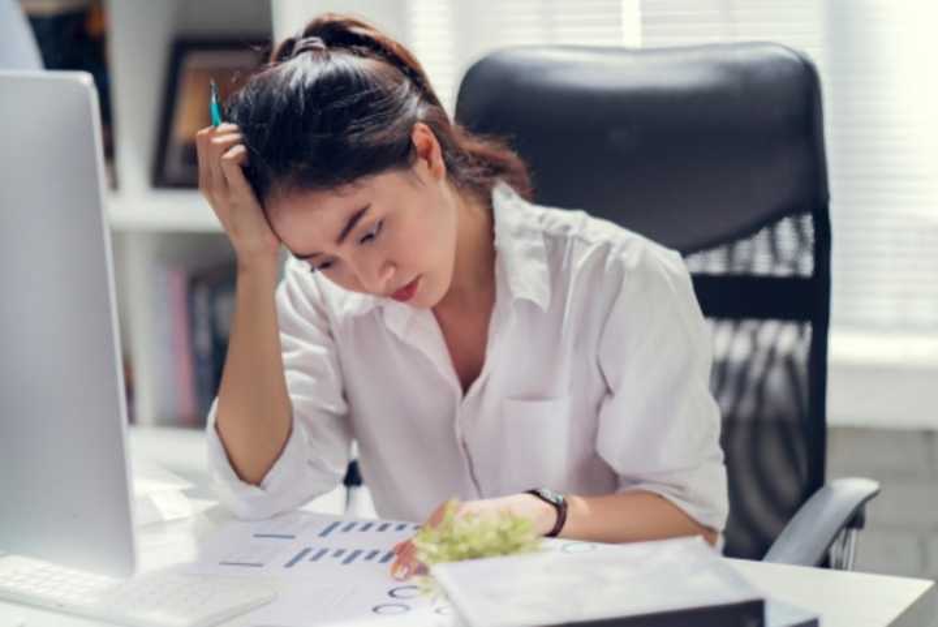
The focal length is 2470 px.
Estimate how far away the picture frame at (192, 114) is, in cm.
419.0
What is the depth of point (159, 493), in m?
2.818
